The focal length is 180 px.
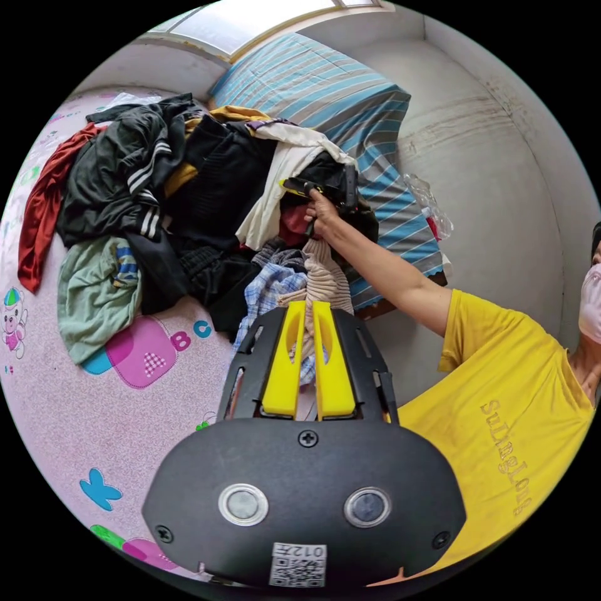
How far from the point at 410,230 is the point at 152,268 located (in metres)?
1.220

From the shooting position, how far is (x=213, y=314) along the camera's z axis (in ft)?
1.526

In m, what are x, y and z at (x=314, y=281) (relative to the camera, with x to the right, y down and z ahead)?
(0.034, -0.076, 0.530)

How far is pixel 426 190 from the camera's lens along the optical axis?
840 mm

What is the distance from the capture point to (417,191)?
2.774ft

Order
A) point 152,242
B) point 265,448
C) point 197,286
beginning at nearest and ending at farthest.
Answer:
point 265,448 < point 152,242 < point 197,286

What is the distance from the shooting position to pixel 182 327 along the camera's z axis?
40.0 centimetres

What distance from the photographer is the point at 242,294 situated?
48.3cm

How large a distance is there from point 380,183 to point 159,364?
4.216 ft

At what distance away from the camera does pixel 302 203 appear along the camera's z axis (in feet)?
1.861

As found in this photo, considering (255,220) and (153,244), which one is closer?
(153,244)

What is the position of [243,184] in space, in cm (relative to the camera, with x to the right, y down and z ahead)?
(-20.7, -42.3, 50.7)

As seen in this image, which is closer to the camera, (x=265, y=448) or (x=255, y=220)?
(x=265, y=448)

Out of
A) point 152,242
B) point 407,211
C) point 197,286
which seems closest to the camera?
point 152,242

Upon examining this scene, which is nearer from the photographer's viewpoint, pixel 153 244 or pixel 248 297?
pixel 153 244

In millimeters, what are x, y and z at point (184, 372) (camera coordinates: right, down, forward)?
(-295, 162, 360)

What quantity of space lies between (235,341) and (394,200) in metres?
1.107

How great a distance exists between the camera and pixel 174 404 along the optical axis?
30.8cm

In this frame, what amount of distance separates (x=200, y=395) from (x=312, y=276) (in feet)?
1.497

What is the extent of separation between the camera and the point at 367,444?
0.144 feet

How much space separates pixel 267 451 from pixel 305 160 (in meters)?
0.748

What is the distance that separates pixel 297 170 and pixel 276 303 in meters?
0.480

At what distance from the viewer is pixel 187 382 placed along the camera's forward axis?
35.6 centimetres
